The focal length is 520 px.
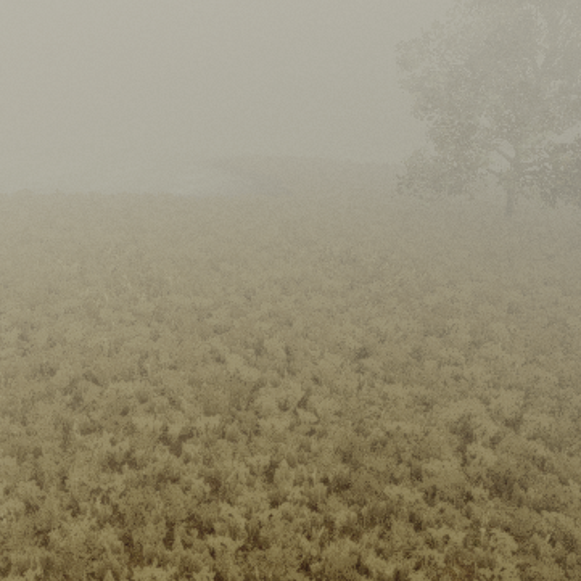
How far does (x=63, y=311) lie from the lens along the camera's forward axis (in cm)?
1412

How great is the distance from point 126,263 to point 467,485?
11.7 m

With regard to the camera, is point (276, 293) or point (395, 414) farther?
point (276, 293)

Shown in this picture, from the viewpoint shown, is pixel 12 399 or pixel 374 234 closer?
pixel 12 399

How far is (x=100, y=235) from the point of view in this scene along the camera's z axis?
20.9 meters

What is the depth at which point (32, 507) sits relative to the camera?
8424mm

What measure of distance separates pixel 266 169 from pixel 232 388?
31806 mm

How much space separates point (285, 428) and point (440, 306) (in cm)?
907

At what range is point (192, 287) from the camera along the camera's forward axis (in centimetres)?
1672

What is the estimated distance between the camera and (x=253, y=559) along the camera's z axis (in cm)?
809

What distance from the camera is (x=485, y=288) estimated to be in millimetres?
19738

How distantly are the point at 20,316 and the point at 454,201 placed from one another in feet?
94.6

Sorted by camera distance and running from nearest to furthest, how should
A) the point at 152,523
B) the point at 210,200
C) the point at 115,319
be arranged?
the point at 152,523, the point at 115,319, the point at 210,200

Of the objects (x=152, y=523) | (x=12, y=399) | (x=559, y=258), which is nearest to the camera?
(x=152, y=523)

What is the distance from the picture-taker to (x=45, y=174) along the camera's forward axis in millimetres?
33332

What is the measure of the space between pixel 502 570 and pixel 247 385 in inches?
209

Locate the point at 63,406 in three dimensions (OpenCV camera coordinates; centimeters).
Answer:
(-469, 238, 1031)

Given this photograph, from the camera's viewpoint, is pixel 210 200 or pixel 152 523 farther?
pixel 210 200

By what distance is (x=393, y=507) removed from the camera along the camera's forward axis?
970 centimetres
